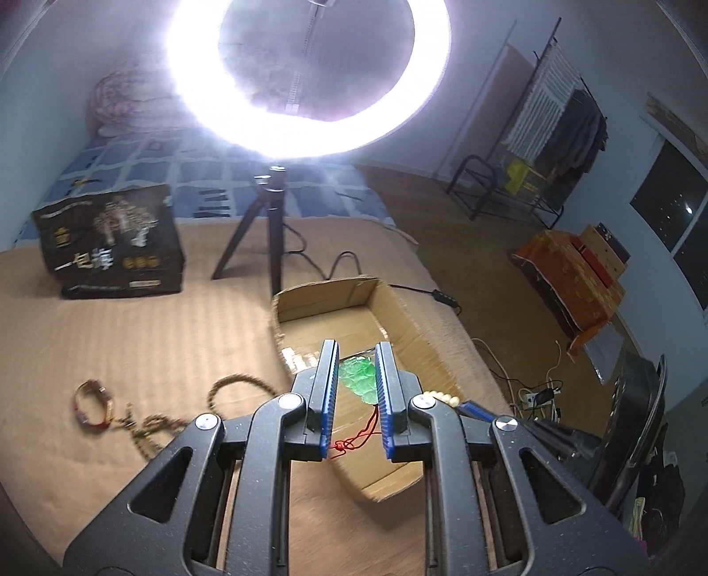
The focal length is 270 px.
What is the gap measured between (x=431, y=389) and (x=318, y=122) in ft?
1.15

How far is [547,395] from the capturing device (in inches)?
28.90

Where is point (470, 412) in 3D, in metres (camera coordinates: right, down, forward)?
(0.091, 0.105, 0.183)

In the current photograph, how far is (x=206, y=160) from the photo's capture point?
0.63 meters

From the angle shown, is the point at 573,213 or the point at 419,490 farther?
the point at 573,213

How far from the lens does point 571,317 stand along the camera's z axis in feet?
3.87

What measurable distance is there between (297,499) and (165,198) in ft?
1.21

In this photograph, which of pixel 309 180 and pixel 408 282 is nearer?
pixel 408 282

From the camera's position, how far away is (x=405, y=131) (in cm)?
167.0

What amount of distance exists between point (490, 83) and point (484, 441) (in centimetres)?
227.8

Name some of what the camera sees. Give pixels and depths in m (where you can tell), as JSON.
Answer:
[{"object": "open cardboard box", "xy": [398, 310], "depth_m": 0.381}, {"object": "red cord", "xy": [354, 439]}, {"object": "green jade pendant", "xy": [356, 377]}]

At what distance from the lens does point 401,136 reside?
1.69 metres

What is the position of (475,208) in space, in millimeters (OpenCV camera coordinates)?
(891, -526, 1843)

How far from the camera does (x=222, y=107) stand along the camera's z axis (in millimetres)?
195

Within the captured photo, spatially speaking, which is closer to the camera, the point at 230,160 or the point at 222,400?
the point at 222,400

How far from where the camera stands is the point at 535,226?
7.589ft

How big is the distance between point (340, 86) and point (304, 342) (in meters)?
0.30

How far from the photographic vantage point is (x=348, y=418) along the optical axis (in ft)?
0.97
